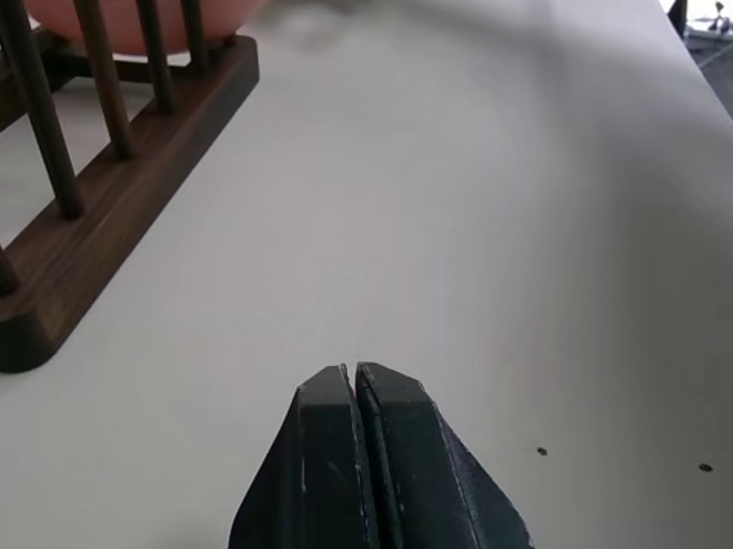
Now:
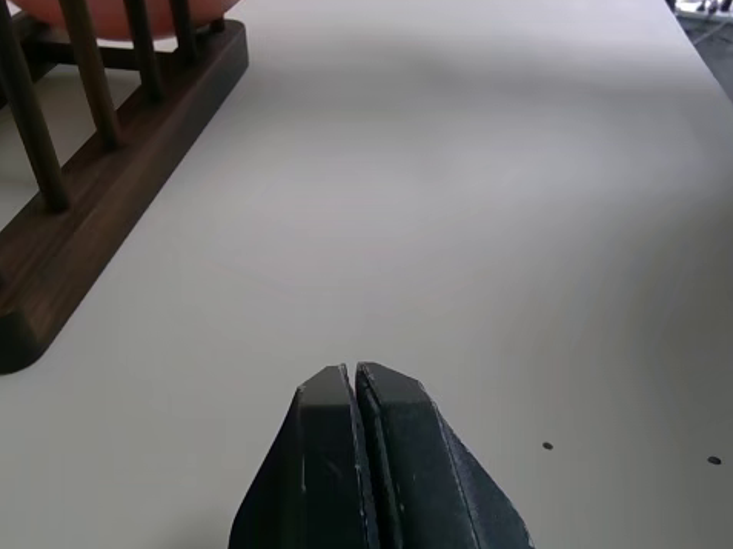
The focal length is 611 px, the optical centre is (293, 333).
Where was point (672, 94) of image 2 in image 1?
[675, 111]
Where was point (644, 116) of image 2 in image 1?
[648, 132]
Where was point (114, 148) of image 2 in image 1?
[127, 158]
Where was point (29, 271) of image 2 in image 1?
[44, 274]
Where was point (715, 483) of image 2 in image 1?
[708, 489]
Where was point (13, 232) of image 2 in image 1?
[28, 237]
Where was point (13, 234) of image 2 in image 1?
[28, 238]
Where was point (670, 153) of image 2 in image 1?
[673, 168]
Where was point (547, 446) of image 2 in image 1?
[542, 452]
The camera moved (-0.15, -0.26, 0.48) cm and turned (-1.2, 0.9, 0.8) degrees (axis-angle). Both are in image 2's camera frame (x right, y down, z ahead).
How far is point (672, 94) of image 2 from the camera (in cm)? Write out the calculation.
In image 1: (675, 111)
Lens distortion: too large to triangulate
Depth ≈ 28.4 cm
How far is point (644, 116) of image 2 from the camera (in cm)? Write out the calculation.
In image 1: (648, 132)
Lens distortion: small
Without the rotation = (648, 132) rotated by (1.2, -0.9, -0.8) degrees = (635, 115)
Parallax in x = 635 - 644 = -9 px, too small to triangulate
Depth ≈ 27.0 cm
